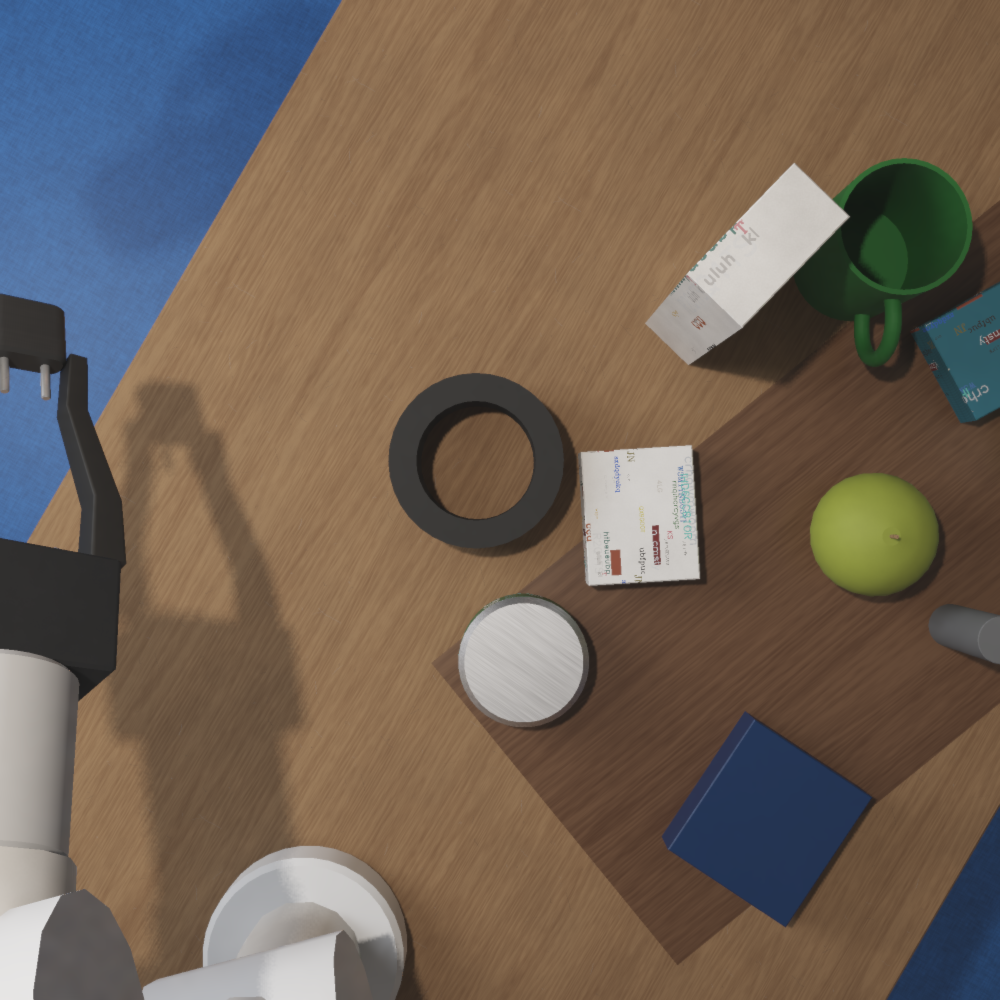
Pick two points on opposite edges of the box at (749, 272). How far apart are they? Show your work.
Actual span ≈ 4.0 cm
Endpoints: (718, 241), (773, 295)
Span in pixels = √((773 − 718)² + (295 − 241)²) = 77 px
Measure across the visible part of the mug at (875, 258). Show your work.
Actual span ≈ 12.0 cm
Endpoints: (832, 317), (942, 171)
Span in pixels = √((942 − 832)² + (317 − 171)²) = 183 px
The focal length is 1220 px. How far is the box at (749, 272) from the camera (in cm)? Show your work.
Depth = focal length × actual span ÷ span in pixels = 1220 × 4.0 ÷ 77 = 63.4 cm
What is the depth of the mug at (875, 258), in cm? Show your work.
Depth = focal length × actual span ÷ span in pixels = 1220 × 12.0 ÷ 183 = 80.0 cm
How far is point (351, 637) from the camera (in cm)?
82.2
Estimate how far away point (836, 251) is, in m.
0.720
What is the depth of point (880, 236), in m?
0.817
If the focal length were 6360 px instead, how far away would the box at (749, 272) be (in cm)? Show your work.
Depth = focal length × actual span ÷ span in pixels = 6360 × 4.0 ÷ 77 = 330.4 cm
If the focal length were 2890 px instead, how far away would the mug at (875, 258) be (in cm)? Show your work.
Depth = focal length × actual span ÷ span in pixels = 2890 × 12.0 ÷ 183 = 189.5 cm
